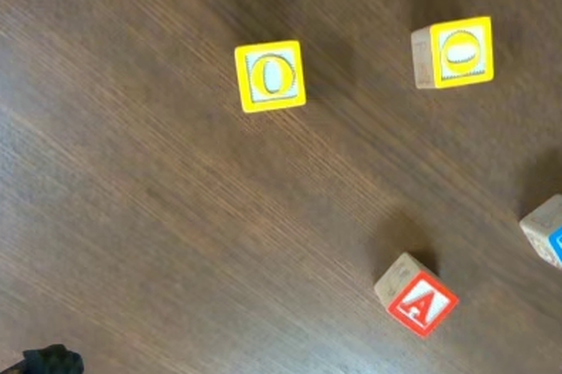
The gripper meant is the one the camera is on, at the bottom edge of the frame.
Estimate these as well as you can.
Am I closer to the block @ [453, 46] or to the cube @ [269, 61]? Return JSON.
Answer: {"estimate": "cube"}
